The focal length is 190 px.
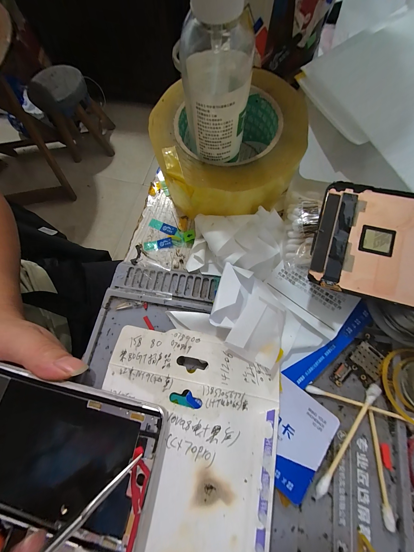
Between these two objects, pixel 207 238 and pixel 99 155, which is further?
pixel 99 155

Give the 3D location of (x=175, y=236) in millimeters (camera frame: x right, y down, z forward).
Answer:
(-29, -35, 171)

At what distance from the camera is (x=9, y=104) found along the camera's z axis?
2.436ft

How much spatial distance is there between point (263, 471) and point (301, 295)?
112 millimetres

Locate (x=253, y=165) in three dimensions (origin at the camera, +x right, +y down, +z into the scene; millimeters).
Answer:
(33, -77, 132)

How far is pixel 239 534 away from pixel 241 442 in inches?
1.67

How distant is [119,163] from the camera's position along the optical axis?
1.130 m

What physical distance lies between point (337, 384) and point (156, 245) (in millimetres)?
175

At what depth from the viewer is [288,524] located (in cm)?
11.4

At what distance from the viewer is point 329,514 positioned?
11.5cm

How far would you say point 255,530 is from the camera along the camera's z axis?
0.346 ft

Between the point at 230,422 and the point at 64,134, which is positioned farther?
the point at 64,134

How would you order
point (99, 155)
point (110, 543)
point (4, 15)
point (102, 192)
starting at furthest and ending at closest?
point (99, 155) > point (102, 192) > point (4, 15) > point (110, 543)

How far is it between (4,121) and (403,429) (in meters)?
2.080

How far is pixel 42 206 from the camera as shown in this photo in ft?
3.380

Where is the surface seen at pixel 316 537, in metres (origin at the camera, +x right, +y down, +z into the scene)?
(0.065, 0.155, 0.113)

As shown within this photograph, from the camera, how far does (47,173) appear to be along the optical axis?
1.205 m

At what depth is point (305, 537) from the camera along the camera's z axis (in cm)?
11.3

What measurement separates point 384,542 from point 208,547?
10.1 centimetres

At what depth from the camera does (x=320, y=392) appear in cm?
12.7

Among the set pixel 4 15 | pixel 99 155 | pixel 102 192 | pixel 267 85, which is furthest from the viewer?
pixel 99 155

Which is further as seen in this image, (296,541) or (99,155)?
(99,155)

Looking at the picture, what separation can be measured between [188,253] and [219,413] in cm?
12.0
